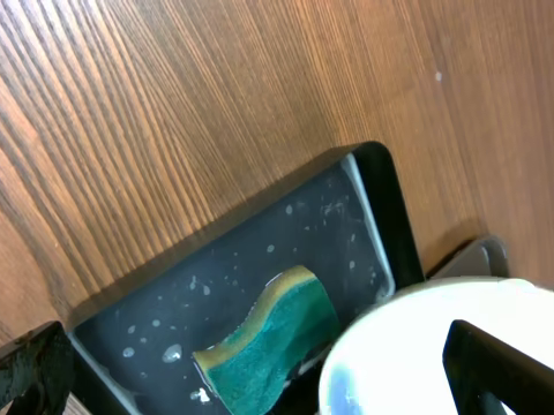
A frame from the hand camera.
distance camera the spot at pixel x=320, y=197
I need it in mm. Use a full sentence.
The depth of the spot at pixel x=320, y=197 is 312 mm.
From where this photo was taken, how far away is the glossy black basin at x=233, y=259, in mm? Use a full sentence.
As far as I can tell, the glossy black basin at x=233, y=259 is 285 mm from the camera.
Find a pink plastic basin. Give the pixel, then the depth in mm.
I can't see the pink plastic basin here.
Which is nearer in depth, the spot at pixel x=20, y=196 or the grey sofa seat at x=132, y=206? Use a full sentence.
I can't tell, because I don't see any grey sofa seat.
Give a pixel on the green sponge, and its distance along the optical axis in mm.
x=275, y=334, 283 mm
